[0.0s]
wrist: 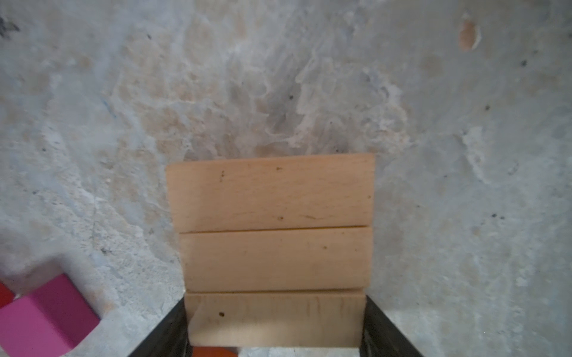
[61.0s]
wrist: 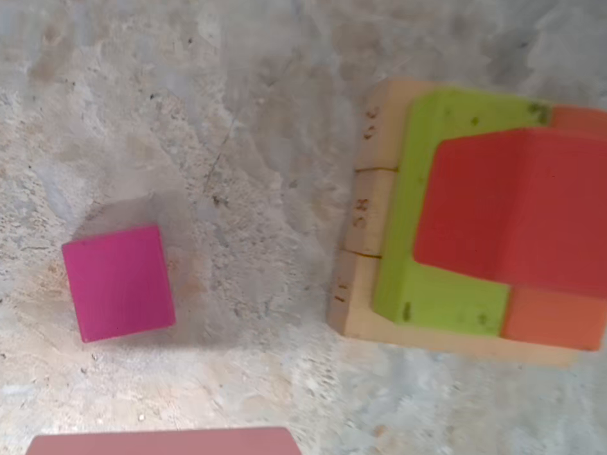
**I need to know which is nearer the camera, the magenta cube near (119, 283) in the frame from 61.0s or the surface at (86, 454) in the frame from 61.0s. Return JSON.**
{"answer": "surface at (86, 454) in the frame from 61.0s"}

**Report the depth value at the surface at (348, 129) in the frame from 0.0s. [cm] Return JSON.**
{"answer_cm": 8.2}

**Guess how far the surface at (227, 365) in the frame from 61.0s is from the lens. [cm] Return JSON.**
{"answer_cm": 14.8}

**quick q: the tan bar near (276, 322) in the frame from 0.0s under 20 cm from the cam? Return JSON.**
{"answer": true}

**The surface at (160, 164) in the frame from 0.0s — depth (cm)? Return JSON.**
{"answer_cm": 8.6}

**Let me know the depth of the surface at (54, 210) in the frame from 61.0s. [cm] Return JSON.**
{"answer_cm": 12.6}

